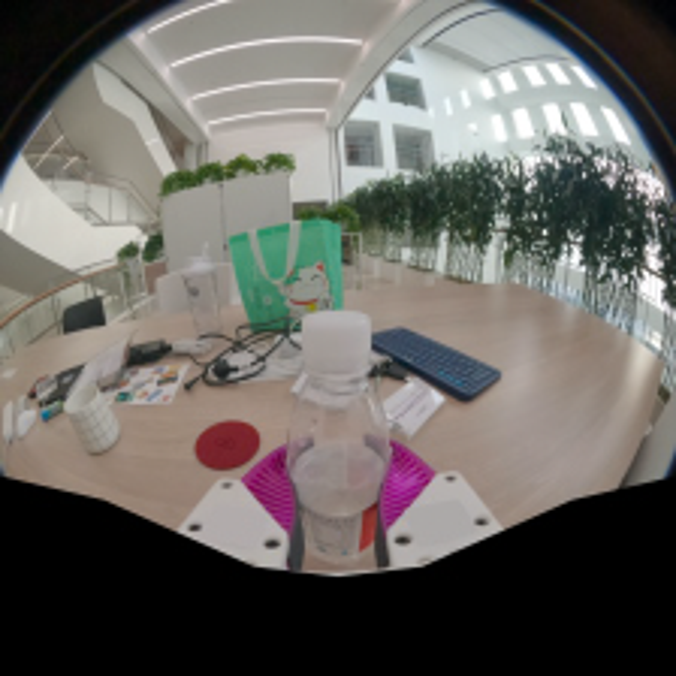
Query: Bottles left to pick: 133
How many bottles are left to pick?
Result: 133 bottles
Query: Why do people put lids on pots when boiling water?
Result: A lid traps heat, so the water boils faster and uses less energy.
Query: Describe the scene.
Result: A gripper holds a bottle over a light wooden table with a green bag, a keyboard, a red round coaster, a white cup and tangled cables on it. Behind the table is a bright, modern white interior with many green plants and strip lights on the ceiling.
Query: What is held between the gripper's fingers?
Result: A clear plastic bottle
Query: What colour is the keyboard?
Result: Dark blue
Query: Compute the depth of the tabletop @ (529, 408) in camera coordinates. Report lengths in cm. No need to be exact.
Result: about 30 centimeters
